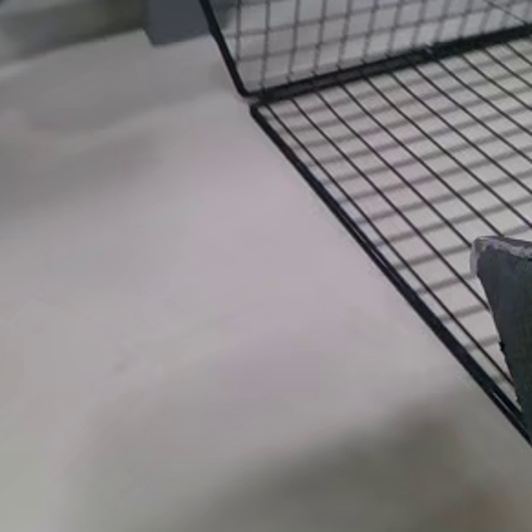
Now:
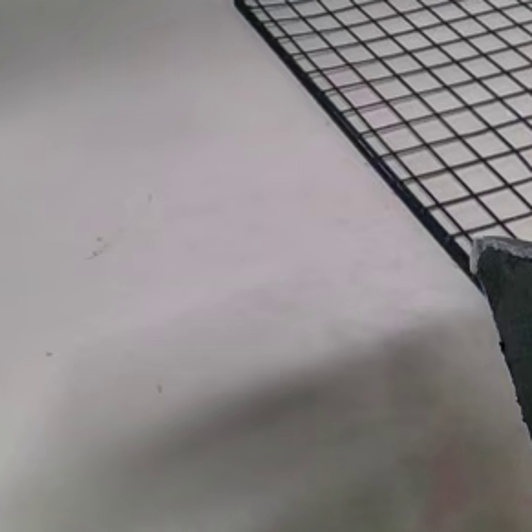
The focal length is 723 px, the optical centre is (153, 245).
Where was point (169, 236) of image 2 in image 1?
[190, 351]
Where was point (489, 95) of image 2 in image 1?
[497, 201]
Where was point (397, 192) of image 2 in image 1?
[411, 303]
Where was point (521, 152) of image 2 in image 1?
hidden
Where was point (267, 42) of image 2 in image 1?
[282, 152]
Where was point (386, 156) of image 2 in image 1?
[399, 266]
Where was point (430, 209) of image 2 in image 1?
[443, 319]
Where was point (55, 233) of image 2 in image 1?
[81, 349]
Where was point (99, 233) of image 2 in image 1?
[123, 348]
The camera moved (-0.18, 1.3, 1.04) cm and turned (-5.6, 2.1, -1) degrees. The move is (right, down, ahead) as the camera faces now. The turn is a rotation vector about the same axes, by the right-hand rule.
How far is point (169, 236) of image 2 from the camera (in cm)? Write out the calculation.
Same point in image 1: (190, 351)
Lens distortion: small
Without the rotation = (190, 351) rotated by (5.6, -2.1, 1) degrees = (162, 280)
Parallax in y = 280 - 236 = 44 px
Pixels from centre = 280 - 245 = 35 px
Depth = (focal length * move down - pixels from centre * move ahead) / parallax = (723 * 1.3 - 35 * 1.04) / 44 = (939.9 - 36.4) / 44 = 903.5 / 44 = 20.5 cm
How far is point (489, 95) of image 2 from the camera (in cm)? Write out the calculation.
Same point in image 1: (497, 201)
Lens distortion: small
Without the rotation = (497, 201) rotated by (5.6, -2.1, 1) degrees = (470, 137)
Parallax in y = 137 - 95 = 42 px
Pixels from centre = 137 - 245 = -108 px
Depth = (focal length * move down - pixels from centre * move ahead) / parallax = (723 * 1.3 - (-108) * 1.04) / 42 = (939.9 - (-112.32)) / 42 = 1052.22 / 42 = 25.1 cm
